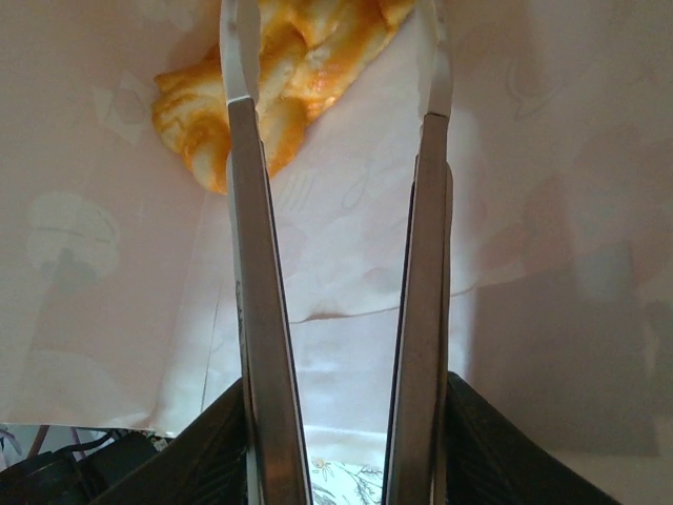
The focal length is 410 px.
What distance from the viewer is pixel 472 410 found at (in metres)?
0.072

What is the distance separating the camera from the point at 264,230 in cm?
9.8

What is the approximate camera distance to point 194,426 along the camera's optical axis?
68 millimetres

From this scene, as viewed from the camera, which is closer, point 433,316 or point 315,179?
point 433,316

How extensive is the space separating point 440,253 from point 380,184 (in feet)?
0.488

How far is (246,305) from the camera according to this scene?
90 millimetres

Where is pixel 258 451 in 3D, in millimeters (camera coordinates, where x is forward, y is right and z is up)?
(78, -15, -37)

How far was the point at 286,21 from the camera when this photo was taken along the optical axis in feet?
0.668

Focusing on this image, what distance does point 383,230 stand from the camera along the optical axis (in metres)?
0.241

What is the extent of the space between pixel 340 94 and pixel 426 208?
15.8cm

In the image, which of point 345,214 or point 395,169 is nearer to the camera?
point 395,169

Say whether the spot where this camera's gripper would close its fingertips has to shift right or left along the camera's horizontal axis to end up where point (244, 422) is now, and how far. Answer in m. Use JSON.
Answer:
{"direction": "left", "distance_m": 0.020}

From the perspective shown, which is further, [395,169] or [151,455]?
[151,455]

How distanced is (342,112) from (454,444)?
20.9 cm

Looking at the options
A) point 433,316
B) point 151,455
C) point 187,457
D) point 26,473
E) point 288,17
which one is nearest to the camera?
point 187,457

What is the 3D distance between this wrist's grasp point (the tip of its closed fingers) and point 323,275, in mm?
172

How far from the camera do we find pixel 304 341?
0.282 metres

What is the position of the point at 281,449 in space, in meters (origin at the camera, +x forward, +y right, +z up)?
(0.077, -0.011, -0.037)

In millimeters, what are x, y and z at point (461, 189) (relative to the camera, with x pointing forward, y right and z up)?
(212, 64, 34)

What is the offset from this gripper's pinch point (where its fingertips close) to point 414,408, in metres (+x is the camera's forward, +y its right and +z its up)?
(-0.015, 0.013, 0.002)

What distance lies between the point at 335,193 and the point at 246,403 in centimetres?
18.9

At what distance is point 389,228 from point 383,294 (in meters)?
0.039

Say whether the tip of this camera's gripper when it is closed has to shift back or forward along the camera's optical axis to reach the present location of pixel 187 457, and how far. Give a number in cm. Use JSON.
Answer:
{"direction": "back", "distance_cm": 3.6}

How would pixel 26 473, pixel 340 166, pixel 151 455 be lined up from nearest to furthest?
pixel 340 166 < pixel 26 473 < pixel 151 455

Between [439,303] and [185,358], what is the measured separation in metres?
0.303

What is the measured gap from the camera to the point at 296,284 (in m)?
0.279

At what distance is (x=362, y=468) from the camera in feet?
0.929
